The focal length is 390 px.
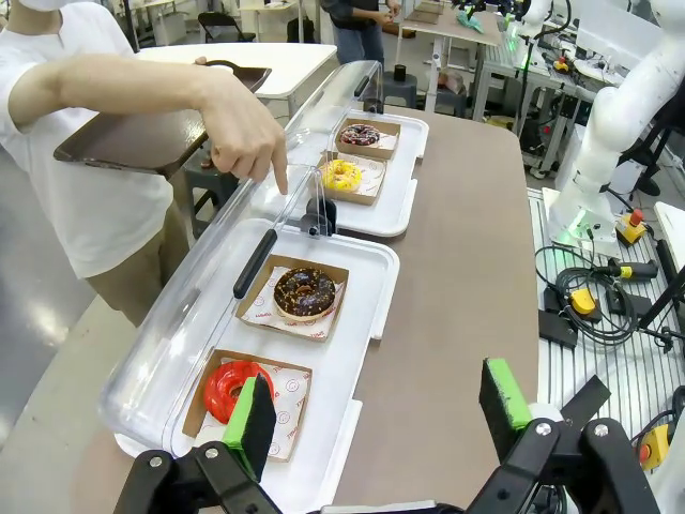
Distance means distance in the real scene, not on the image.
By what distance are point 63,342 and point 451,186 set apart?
1714 millimetres

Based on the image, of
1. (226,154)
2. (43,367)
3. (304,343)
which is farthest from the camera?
(43,367)

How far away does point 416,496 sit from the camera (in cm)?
41.4

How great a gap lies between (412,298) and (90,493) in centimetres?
57.0

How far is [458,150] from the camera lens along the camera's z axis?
3.002 feet

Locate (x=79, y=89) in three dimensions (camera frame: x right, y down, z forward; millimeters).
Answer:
(-301, -199, 343)

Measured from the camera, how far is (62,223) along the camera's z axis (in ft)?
1.937

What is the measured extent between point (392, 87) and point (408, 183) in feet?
5.423

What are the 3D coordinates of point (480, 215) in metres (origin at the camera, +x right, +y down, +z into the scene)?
(0.282, -0.096, 0.755)

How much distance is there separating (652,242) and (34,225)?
310.1 cm

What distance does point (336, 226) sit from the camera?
67.2 centimetres

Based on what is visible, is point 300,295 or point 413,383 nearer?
point 413,383

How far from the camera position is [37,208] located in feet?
6.687

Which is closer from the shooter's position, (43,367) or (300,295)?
(300,295)

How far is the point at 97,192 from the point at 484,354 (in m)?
0.705

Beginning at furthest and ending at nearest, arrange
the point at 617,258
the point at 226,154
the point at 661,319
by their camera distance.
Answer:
the point at 617,258 > the point at 661,319 > the point at 226,154

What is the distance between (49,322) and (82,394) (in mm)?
493

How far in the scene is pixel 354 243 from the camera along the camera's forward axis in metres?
0.659

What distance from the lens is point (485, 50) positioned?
2.142 meters

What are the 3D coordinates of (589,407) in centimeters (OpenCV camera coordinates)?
(47.5, 27.8, 60.4)

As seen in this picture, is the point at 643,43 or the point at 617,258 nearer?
the point at 617,258

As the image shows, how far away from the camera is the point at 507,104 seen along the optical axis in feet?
9.178

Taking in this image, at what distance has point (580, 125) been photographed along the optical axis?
2029mm
